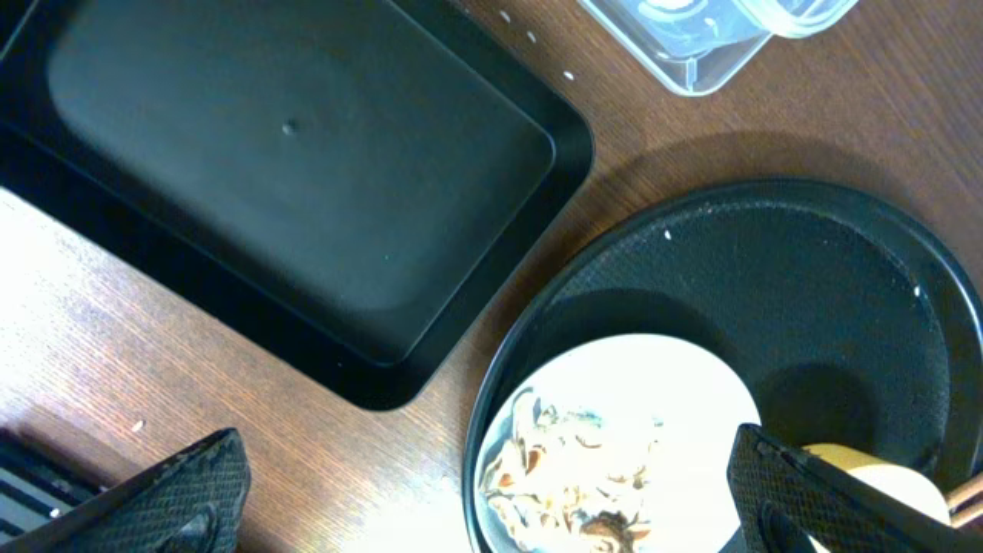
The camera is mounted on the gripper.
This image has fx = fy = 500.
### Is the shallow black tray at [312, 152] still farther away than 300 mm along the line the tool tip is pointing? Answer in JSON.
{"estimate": false}

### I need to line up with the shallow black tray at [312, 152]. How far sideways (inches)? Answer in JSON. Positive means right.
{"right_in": -3.8}

